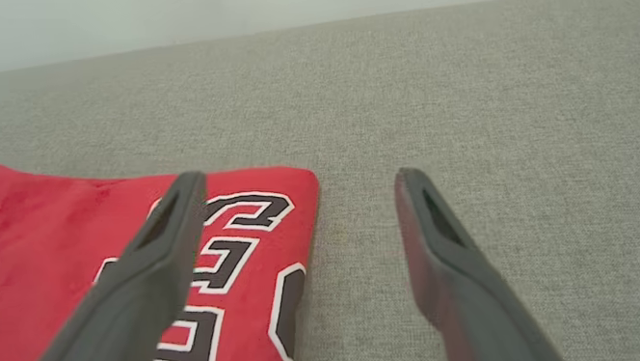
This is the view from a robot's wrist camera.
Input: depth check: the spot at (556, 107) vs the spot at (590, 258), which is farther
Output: It would be the spot at (556, 107).
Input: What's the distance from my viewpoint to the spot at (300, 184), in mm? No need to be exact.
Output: The depth is 237 mm.
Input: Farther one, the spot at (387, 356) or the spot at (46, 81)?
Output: The farther one is the spot at (46, 81).
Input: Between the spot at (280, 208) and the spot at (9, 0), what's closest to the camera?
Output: the spot at (280, 208)
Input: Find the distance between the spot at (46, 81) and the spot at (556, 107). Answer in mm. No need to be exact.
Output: I'd say 429 mm.
